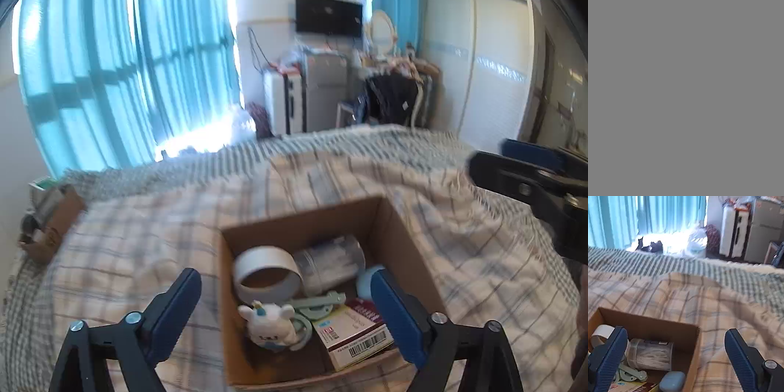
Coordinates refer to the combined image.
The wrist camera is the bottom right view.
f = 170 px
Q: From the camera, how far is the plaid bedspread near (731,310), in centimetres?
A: 43 cm.
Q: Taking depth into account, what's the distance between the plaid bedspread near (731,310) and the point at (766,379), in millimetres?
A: 361 mm.
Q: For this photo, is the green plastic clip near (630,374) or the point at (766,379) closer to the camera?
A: The point at (766,379).
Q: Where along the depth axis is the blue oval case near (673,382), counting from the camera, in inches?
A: 11 in.
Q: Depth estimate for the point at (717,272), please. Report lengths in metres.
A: 0.57 m.
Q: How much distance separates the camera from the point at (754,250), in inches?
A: 74 in.
